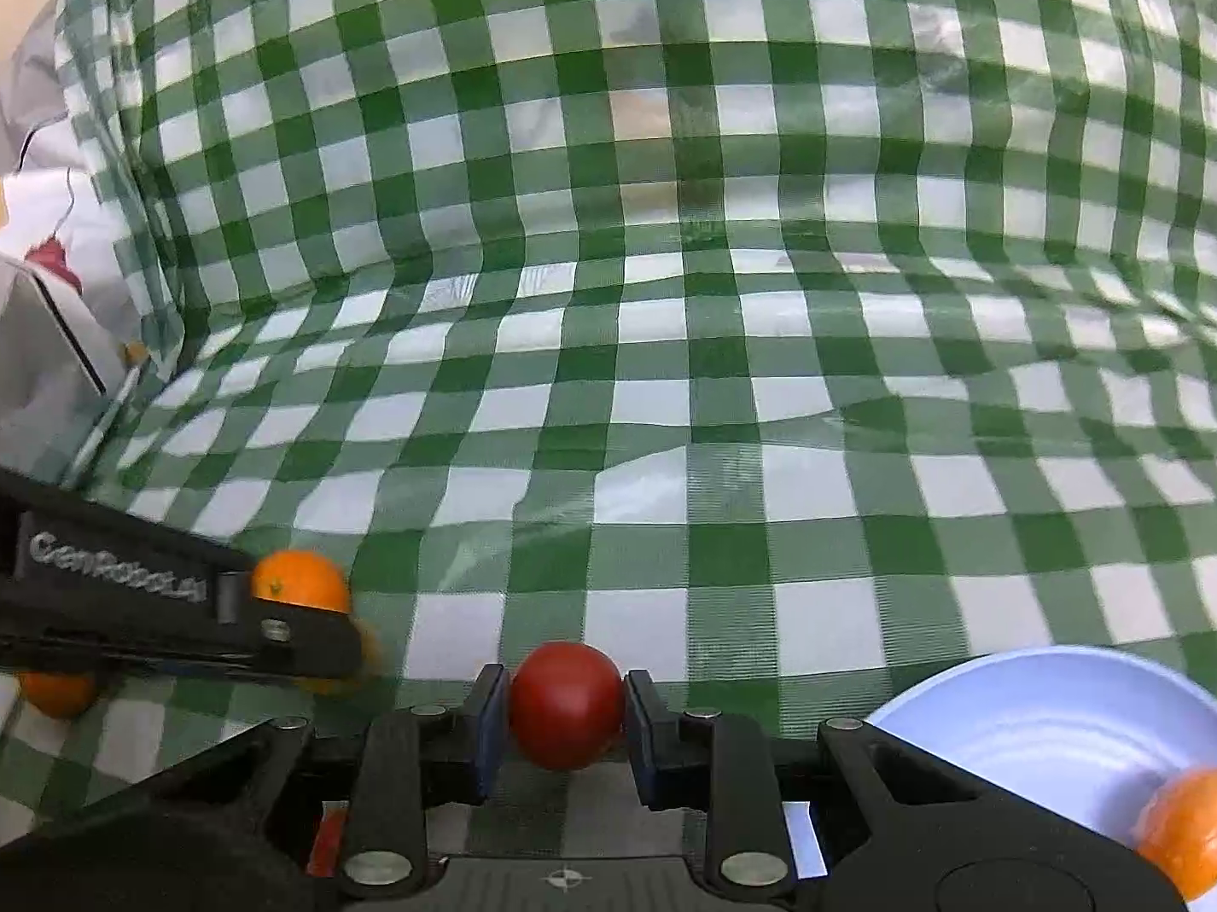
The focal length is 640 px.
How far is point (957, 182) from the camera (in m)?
0.290
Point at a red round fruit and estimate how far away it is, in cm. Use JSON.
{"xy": [567, 717], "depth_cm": 12.9}
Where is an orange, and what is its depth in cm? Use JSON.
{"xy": [300, 581], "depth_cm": 19.6}
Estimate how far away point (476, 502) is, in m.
0.238
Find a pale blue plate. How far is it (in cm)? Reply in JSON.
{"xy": [1068, 730], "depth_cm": 13.4}
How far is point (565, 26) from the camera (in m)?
0.272
